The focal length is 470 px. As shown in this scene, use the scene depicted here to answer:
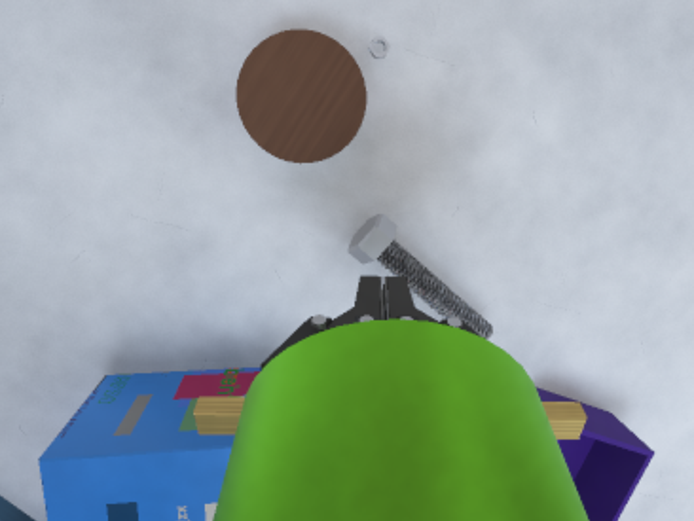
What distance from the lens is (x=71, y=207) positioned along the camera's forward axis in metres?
0.249

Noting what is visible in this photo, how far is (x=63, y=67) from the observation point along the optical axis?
23.0 centimetres

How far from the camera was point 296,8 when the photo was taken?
0.762ft

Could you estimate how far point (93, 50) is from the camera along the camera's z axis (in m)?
0.229

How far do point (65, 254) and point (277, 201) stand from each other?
116 mm

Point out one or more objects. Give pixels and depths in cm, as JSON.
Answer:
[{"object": "cylinder", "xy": [300, 95], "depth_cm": 21.7}, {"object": "bolt", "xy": [420, 279], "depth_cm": 25.8}, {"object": "box", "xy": [137, 482], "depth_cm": 21.5}, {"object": "nut", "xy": [385, 46], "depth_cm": 23.7}]

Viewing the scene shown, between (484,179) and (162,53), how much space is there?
0.186m

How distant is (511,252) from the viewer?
0.280 metres

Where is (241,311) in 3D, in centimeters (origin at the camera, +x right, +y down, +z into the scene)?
(-6.0, 2.9, 27.4)

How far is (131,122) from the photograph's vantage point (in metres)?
0.240

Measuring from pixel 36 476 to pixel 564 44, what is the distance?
393 millimetres

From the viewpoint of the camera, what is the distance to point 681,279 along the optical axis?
0.296m

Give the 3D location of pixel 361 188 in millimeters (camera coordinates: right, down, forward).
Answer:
(8, -41, 261)

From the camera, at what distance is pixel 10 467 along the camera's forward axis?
28.6cm
